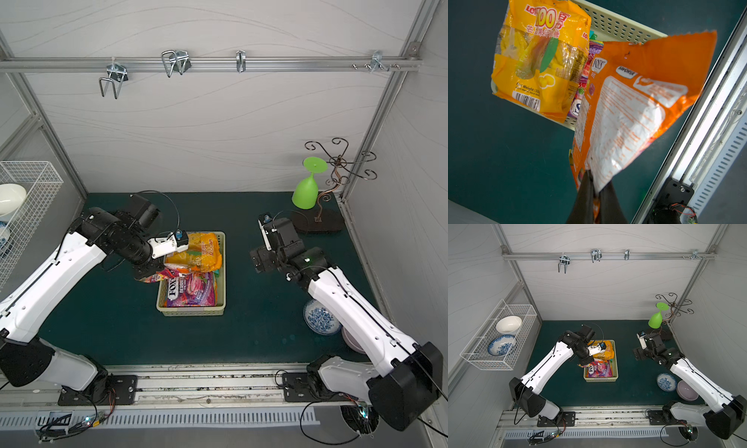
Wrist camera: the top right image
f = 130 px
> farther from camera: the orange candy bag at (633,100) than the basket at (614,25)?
No
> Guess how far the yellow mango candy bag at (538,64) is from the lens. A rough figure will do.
19 centimeters
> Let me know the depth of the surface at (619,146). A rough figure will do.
7 centimeters
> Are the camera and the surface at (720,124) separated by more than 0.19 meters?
Yes
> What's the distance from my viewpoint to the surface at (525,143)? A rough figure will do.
35 centimeters
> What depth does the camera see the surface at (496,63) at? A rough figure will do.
20 centimeters
